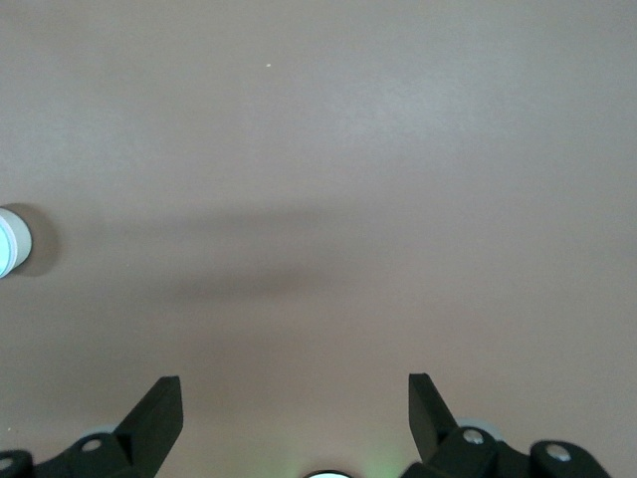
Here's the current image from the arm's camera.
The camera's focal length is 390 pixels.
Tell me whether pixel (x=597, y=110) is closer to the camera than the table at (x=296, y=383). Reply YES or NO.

YES

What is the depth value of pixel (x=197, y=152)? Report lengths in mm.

585

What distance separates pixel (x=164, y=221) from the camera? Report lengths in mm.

612

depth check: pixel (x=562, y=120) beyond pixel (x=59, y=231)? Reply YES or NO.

NO

